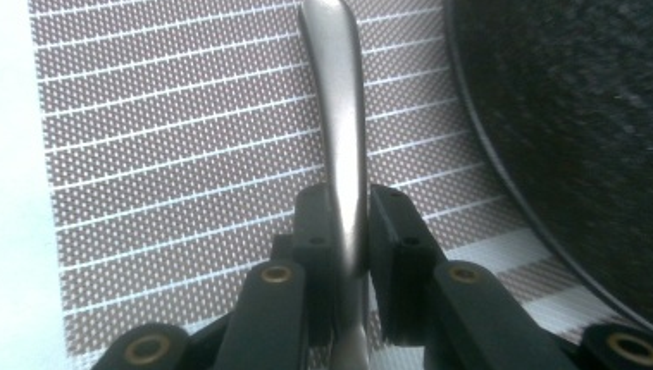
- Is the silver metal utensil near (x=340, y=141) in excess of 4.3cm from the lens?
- yes
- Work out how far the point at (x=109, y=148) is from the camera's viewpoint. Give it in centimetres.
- It's about 11.7cm away.
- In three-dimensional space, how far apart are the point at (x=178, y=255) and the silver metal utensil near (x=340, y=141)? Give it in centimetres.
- ~6.0cm
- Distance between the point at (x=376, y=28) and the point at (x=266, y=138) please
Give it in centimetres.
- Somewhere around 5.9cm.
